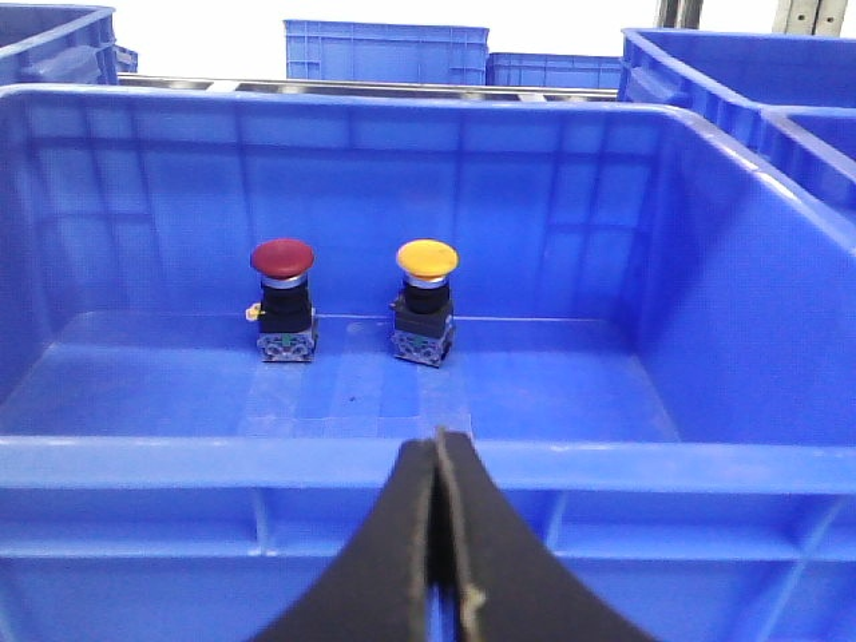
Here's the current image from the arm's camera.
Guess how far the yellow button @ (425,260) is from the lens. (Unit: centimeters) 39.6 cm
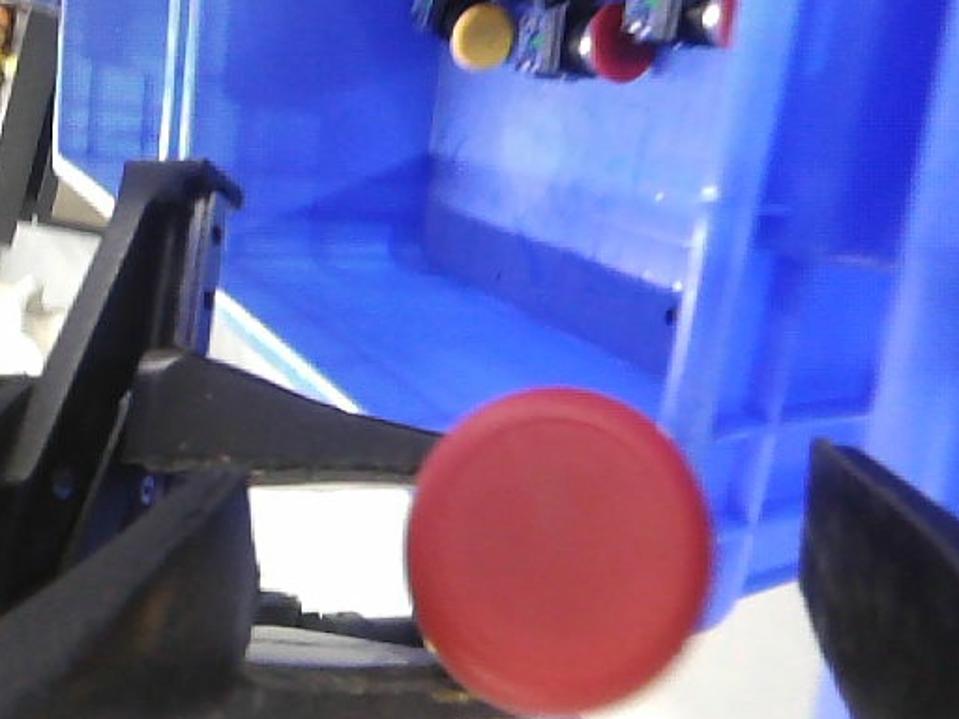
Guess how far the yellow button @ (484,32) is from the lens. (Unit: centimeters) 50.4 cm
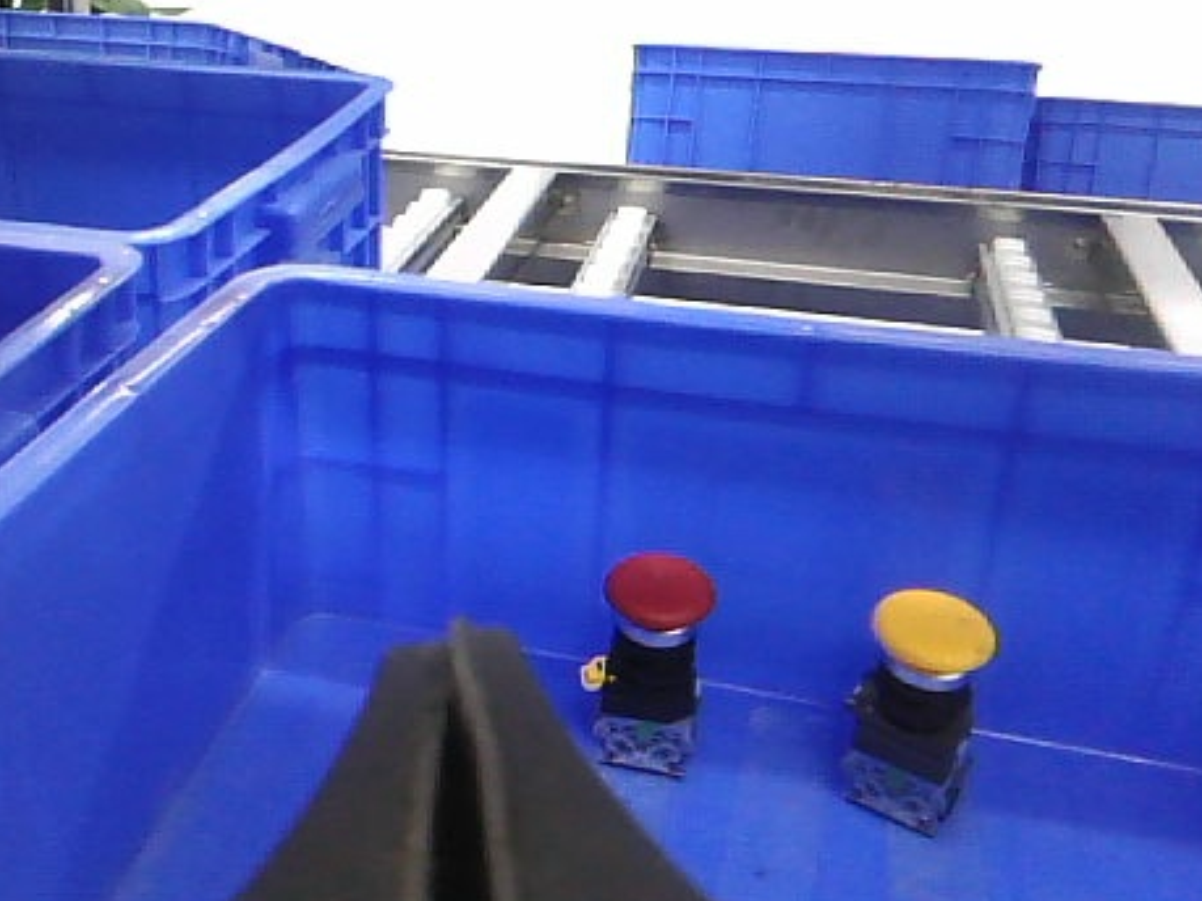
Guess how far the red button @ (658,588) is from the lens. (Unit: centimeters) 43.7 cm
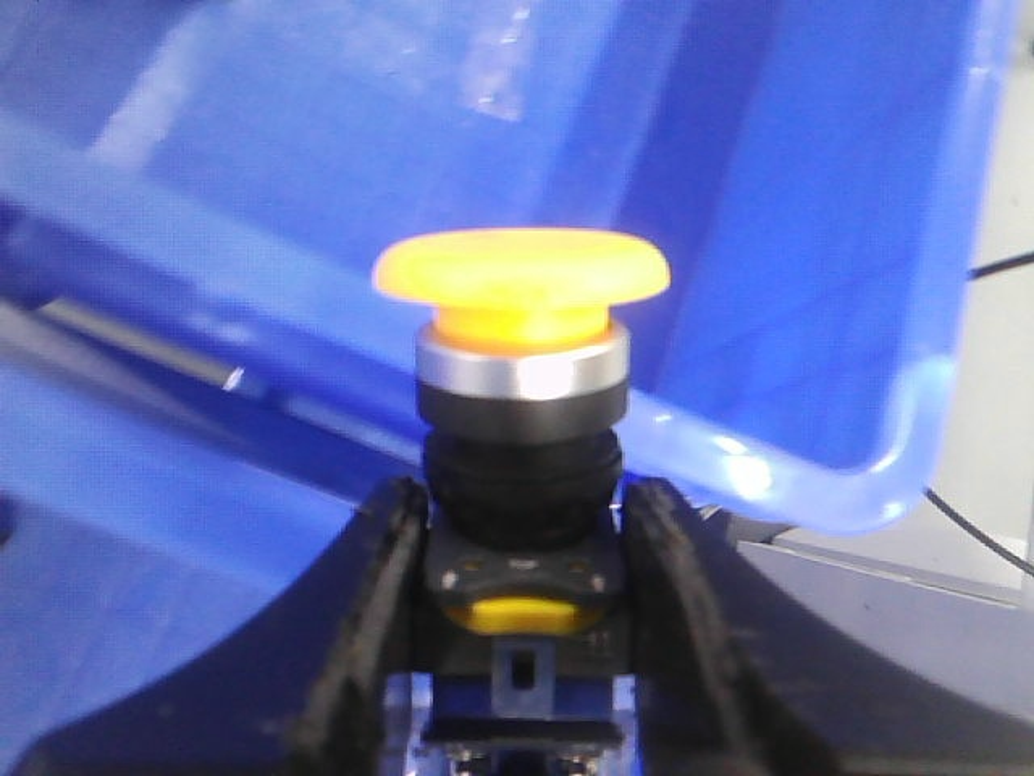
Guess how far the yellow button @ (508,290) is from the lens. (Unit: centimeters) 10.7 cm
